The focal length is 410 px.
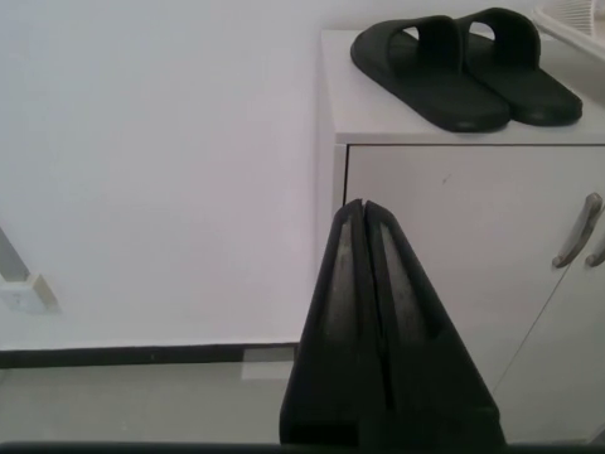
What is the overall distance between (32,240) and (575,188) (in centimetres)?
86.7

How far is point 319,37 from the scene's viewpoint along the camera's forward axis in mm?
575

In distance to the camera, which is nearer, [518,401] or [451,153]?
[451,153]

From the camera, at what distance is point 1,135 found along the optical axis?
65.7 centimetres

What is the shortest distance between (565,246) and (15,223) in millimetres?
864

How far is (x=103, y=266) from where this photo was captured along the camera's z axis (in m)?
0.83

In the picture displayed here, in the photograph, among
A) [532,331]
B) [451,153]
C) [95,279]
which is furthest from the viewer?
[95,279]

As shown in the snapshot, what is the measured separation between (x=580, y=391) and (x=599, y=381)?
37 millimetres

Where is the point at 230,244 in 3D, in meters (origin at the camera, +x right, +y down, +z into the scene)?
(-0.140, 0.033, 0.801)

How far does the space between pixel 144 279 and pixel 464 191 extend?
2.280 ft

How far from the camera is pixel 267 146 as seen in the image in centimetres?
67.4

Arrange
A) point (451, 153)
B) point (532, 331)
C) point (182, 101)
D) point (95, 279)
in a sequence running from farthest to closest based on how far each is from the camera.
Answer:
point (95, 279)
point (182, 101)
point (532, 331)
point (451, 153)

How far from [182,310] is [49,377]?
0.39 meters

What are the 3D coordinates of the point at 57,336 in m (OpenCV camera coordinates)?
(-0.562, 0.251, 0.968)

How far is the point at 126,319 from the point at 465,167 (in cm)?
83.4

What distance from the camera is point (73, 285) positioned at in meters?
0.86

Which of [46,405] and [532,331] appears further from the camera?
[46,405]

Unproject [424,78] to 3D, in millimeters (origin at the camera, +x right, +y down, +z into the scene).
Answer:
(112, -137, 375)

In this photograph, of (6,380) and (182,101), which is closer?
(182,101)

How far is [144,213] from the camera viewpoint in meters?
0.75

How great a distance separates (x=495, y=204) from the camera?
381mm

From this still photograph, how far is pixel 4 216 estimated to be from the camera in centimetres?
75.1

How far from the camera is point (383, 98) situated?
14.71 inches
